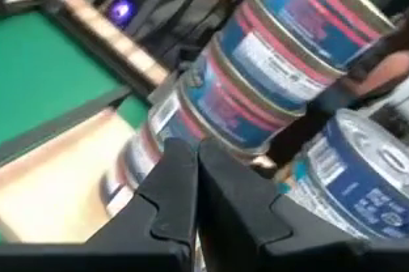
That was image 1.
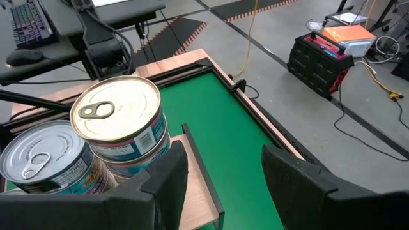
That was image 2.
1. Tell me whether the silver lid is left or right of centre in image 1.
right
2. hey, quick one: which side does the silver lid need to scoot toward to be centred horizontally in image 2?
right
